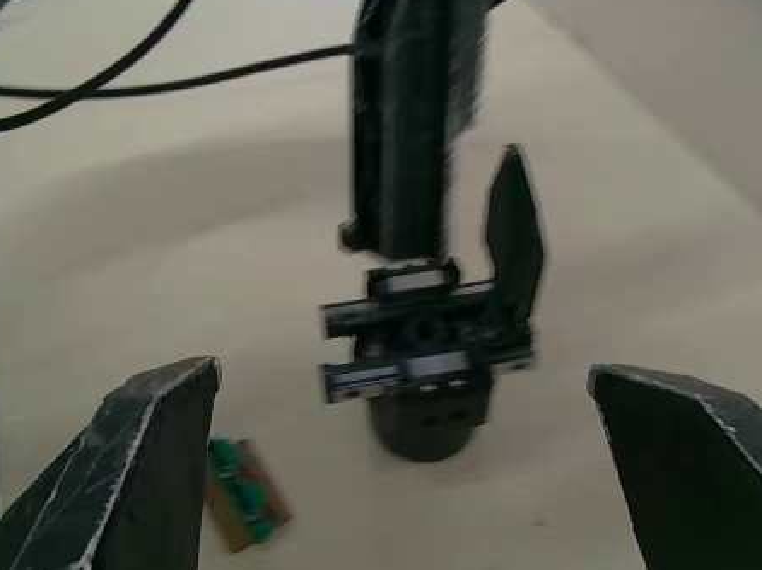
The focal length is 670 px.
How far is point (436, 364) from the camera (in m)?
0.221
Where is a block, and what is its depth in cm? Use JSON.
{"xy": [238, 492], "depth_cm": 25.7}
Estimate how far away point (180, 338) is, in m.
0.310
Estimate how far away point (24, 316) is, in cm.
32.1
